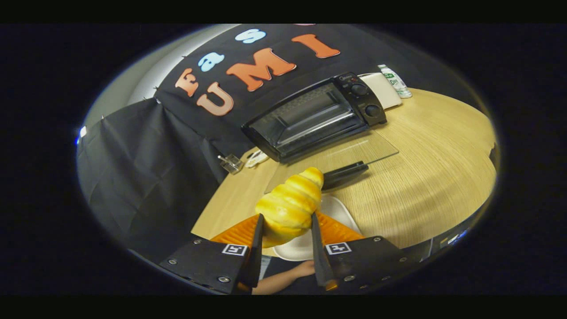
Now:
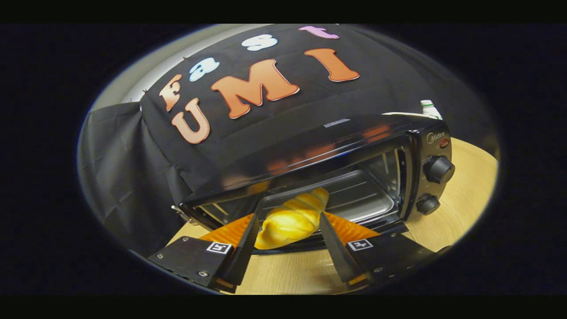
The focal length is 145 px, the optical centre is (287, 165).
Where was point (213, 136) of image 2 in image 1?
[237, 107]
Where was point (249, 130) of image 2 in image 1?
[265, 99]
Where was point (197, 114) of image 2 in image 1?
[220, 93]
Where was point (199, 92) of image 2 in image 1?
[216, 77]
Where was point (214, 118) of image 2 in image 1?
[235, 93]
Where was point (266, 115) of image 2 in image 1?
[276, 85]
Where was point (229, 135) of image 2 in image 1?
[250, 103]
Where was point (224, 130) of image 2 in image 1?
[246, 101]
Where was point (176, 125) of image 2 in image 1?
[202, 105]
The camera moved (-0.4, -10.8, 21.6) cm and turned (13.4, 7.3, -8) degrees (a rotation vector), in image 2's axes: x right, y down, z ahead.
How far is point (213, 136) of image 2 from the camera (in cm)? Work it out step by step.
Match in image 1: (237, 107)
Lens distortion: too large to triangulate
Depth ≈ 73.9 cm
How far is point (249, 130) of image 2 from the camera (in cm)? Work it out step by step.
Match in image 1: (265, 99)
Lens distortion: too large to triangulate
Depth ≈ 70.7 cm
